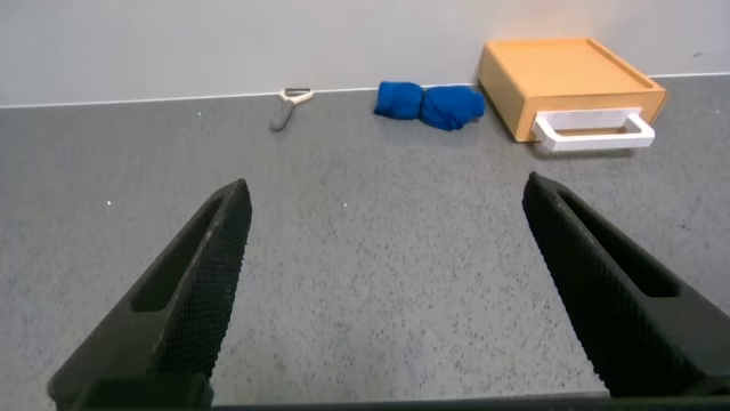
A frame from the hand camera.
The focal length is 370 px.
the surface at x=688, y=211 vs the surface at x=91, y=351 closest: surface at x=91, y=351
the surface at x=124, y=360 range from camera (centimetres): 6
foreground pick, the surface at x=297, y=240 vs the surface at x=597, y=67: surface at x=297, y=240
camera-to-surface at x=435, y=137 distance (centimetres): 58
